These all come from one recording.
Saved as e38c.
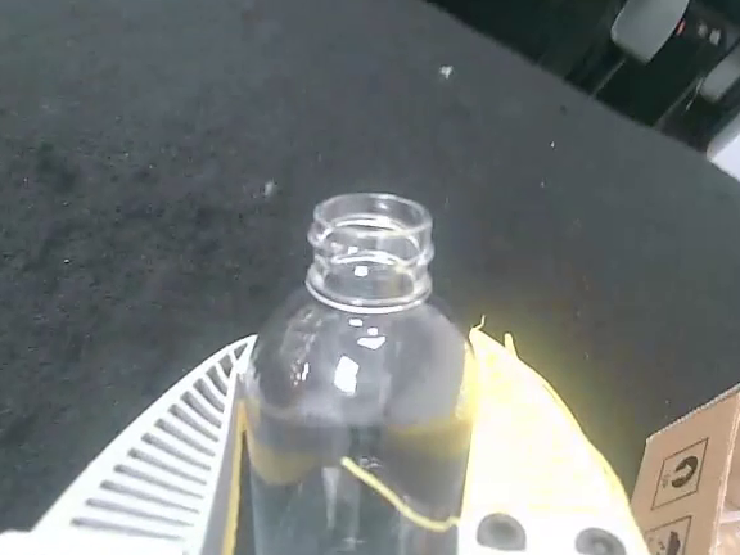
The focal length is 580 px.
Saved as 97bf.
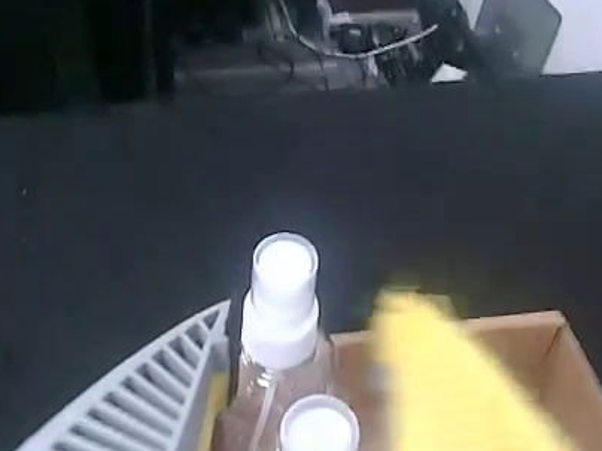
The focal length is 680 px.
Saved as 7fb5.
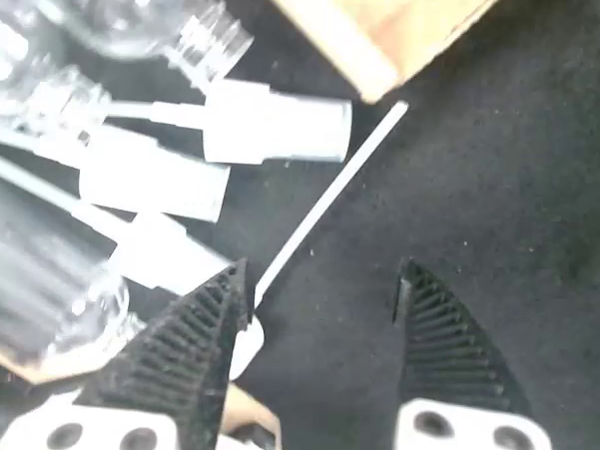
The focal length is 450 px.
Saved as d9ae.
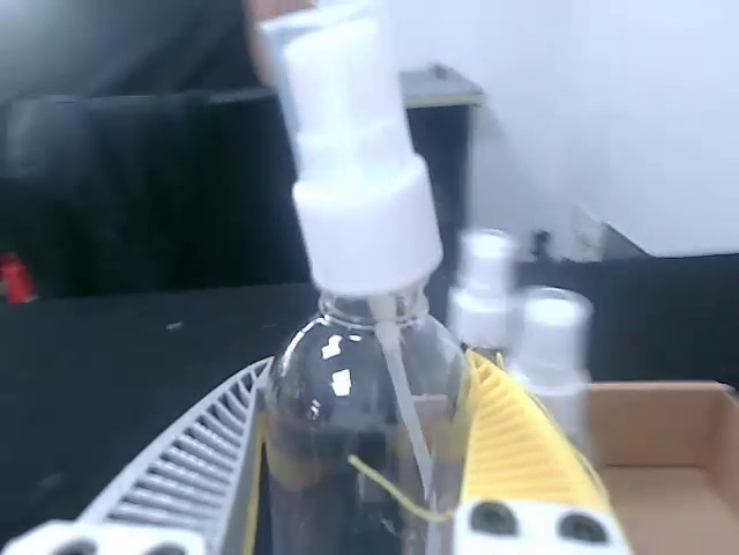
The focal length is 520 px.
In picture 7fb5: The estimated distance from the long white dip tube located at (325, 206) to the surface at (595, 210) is 0.092m.
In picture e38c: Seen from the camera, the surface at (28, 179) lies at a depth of 0.263m.
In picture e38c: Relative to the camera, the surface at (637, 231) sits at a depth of 0.377m.
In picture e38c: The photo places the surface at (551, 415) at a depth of 0.104m.
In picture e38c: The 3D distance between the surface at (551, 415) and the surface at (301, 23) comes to 0.378m.
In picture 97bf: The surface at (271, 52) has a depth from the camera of 1.495m.
